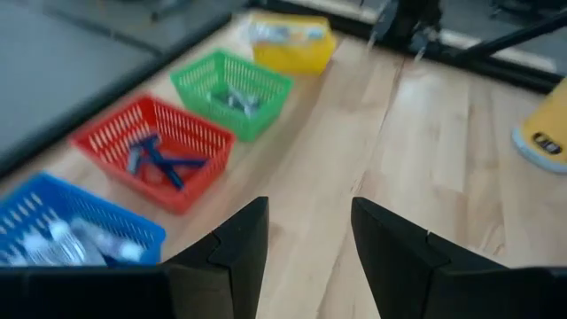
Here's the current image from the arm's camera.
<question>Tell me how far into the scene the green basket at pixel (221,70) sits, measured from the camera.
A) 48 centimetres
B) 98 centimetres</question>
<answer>A</answer>
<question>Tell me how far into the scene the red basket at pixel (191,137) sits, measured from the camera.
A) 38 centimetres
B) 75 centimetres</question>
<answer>A</answer>
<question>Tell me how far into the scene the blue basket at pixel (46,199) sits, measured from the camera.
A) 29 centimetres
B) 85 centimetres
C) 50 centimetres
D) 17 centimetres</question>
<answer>A</answer>
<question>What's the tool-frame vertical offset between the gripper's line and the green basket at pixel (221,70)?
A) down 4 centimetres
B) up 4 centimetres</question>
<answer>B</answer>
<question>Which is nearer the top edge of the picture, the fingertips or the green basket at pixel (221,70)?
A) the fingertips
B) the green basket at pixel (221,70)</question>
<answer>B</answer>
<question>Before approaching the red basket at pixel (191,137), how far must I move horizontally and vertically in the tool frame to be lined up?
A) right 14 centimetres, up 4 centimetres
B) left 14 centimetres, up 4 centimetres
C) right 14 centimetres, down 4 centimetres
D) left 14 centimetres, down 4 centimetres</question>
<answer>D</answer>
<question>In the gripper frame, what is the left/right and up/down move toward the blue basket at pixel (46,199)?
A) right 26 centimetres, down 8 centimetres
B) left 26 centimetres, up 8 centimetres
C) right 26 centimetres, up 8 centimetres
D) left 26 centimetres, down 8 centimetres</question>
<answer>D</answer>
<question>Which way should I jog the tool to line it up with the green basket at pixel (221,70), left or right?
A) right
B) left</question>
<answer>B</answer>
